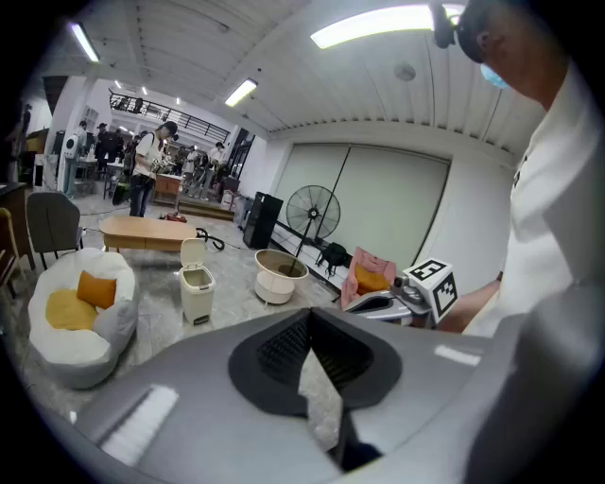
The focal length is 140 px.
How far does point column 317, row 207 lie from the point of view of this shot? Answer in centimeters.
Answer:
Depth: 203.0 centimeters.
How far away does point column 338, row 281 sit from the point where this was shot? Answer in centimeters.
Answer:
Looks like 223.9 centimeters.
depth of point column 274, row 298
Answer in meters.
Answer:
Its depth is about 1.399 meters.
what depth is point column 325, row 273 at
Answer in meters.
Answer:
Roughly 2.378 meters.
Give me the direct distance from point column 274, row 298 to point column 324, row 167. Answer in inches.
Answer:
It comes to 105.2 inches.
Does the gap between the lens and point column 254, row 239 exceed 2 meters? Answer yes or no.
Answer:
Yes
